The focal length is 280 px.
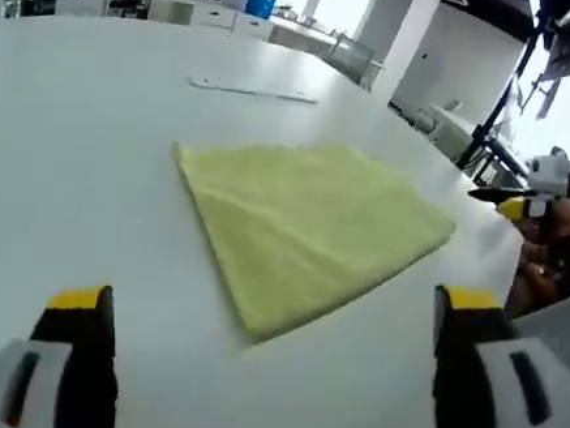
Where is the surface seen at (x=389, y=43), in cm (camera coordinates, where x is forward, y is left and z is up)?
(344.0, -167.3, 256.6)

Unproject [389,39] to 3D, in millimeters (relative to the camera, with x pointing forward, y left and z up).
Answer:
(3426, -1683, 2636)

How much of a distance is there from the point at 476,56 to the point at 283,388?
5327 millimetres

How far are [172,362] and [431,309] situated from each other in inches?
9.99

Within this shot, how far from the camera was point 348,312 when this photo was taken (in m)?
0.223

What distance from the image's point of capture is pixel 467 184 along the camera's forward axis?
65.1 cm

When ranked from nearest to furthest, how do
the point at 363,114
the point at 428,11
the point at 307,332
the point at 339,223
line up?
1. the point at 307,332
2. the point at 339,223
3. the point at 363,114
4. the point at 428,11

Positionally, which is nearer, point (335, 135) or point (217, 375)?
point (217, 375)

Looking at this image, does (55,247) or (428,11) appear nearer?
(55,247)

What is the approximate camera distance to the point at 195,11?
170.8 cm

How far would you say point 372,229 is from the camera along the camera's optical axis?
1.039 feet

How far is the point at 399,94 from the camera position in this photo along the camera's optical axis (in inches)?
181.36

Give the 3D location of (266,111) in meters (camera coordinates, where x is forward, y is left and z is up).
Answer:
(0.452, 0.031, 0.176)

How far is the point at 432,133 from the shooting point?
2315mm

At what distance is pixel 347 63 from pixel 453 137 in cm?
140.8

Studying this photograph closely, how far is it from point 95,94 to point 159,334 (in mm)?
342

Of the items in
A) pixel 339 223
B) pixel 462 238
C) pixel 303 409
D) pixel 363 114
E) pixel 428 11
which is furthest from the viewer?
pixel 428 11

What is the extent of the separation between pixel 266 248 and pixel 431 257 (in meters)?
0.229

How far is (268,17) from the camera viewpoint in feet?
7.035

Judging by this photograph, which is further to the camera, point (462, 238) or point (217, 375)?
point (462, 238)

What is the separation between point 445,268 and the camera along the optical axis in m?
0.323

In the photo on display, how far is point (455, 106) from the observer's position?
2649 mm

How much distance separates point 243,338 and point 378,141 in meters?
0.514
